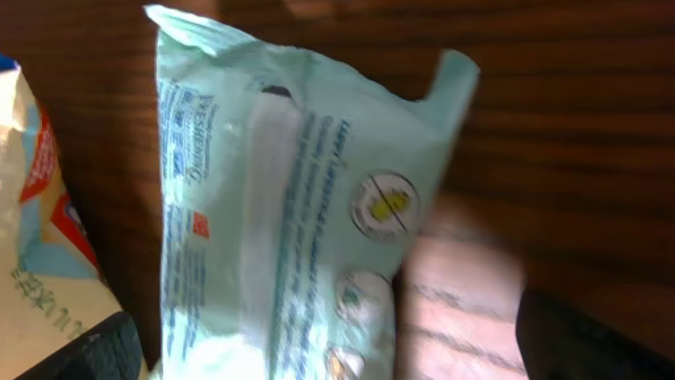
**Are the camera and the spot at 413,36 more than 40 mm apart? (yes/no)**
yes

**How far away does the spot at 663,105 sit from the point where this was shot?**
roughly 83 mm

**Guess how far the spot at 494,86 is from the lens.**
roughly 95 mm

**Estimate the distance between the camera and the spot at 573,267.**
roughly 95 mm

